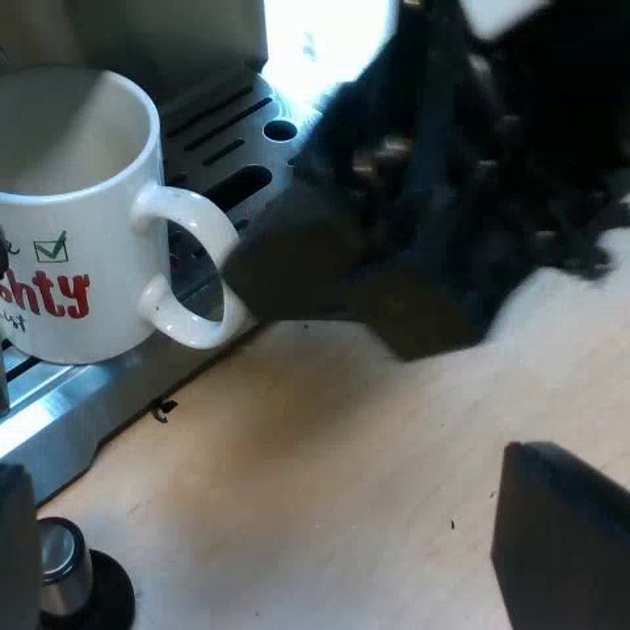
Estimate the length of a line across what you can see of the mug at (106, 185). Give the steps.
Physical span ≈ 11.5 cm
Opposite edges: (93, 71), (126, 350)
Apparent span = √((126 - 93)² + (350 - 71)²) = 281 px
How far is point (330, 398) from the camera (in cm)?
40.2
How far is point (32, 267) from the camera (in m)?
0.295
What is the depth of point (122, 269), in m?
0.306
